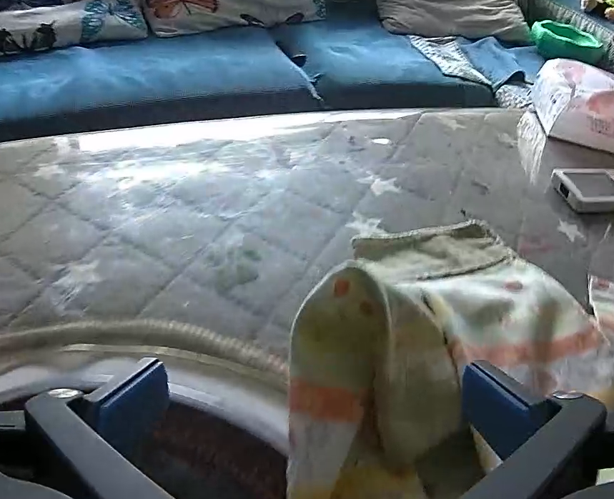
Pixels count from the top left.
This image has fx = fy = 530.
> Which has the larger distance to the camera, the surface at (219, 485) or the surface at (283, 179)?
The surface at (283, 179)
> Which has the larger distance to the camera, the surface at (327, 231) or the surface at (320, 159)?
The surface at (320, 159)
> Which has the larger distance to the camera, the surface at (284, 98) or the surface at (11, 353)?
The surface at (284, 98)
> How far does the surface at (583, 180) lie from the point of view of this shot? Report lengths in centimeters.
39.3 cm
